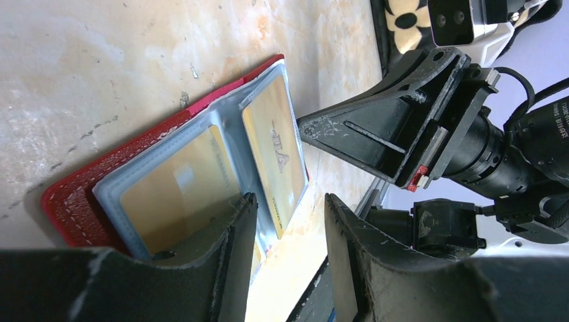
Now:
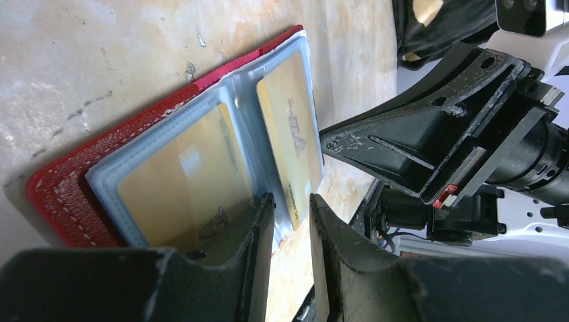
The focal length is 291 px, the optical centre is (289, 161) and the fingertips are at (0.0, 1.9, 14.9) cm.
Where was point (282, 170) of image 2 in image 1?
[265, 183]
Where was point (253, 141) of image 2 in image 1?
[241, 158]
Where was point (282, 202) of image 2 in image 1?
[266, 213]
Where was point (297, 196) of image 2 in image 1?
[281, 207]
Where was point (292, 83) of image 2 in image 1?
[275, 105]
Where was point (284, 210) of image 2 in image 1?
[268, 220]
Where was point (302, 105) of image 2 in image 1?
[284, 125]
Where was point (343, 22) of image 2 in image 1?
[326, 54]
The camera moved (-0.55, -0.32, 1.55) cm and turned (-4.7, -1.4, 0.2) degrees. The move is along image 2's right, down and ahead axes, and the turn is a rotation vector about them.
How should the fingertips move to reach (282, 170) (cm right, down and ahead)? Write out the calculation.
In image 1: (265, 183)
Lens distortion: small, but the shift is too small to rely on once the turn is undone
Depth by eye ≈ 14.7 cm
Right of the camera = (x − centre x) × depth ÷ focal length = (282 − 289) × 14.7 ÷ 291 = -0.4 cm
Down from the camera = (y − centre y) × depth ÷ focal length = (170 − 161) × 14.7 ÷ 291 = 0.5 cm
Offset = (right, down, depth) − fingertips = (-0.4, 0.5, 14.7) − (0.0, 1.9, 14.9) = (-0.4, -1.4, -0.2) cm
Between the fingers? maybe
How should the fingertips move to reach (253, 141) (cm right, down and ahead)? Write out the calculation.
In image 1: (241, 158)
Lens distortion: small
Without the rotation = (241, 158) rotated by (4.7, 1.4, -0.2) degrees = (248, 134)
Shift in y = 134 − 141 = -7 px, too small to triangulate
Depth by eye ≈ 13.0 cm
Right of the camera = (x − centre x) × depth ÷ focal length = (253 − 289) × 13.0 ÷ 291 = -1.6 cm
Down from the camera = (y − centre y) × depth ÷ focal length = (141 − 161) × 13.0 ÷ 291 = -0.9 cm
Offset = (right, down, depth) − fingertips = (-1.6, -0.9, 13.0) − (0.0, 1.9, 14.9) = (-1.6, -2.8, -1.9) cm
Between the fingers? no
